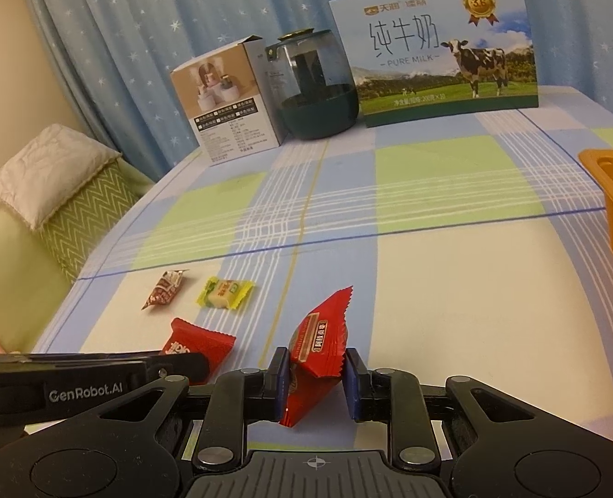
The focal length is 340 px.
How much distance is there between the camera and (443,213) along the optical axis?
27.9 cm

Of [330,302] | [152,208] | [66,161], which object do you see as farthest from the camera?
[66,161]

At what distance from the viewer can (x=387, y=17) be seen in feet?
1.256

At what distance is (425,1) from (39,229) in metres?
1.194

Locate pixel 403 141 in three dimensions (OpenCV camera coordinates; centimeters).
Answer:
(12.3, -13.9, 41.5)

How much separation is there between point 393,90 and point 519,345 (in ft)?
1.309

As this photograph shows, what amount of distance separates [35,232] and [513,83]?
4.260ft

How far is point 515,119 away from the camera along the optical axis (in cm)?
38.5

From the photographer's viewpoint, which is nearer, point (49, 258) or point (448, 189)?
point (448, 189)

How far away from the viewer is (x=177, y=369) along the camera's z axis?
0.165 metres

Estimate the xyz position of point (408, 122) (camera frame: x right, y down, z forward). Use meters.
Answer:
(0.146, -0.186, 0.464)

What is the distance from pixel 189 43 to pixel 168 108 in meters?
0.314

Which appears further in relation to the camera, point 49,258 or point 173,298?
point 49,258

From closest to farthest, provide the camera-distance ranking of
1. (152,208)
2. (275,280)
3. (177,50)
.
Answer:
(275,280), (152,208), (177,50)

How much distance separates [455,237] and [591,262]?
0.112 meters

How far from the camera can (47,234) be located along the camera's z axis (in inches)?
36.41

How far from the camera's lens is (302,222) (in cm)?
33.5

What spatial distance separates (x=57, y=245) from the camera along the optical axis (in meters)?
0.959

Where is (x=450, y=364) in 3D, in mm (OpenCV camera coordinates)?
(81, 64, 175)

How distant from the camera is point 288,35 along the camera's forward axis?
0.439m

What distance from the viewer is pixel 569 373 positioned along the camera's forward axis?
139mm

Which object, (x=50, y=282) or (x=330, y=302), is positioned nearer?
(x=330, y=302)

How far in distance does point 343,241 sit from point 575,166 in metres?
0.260
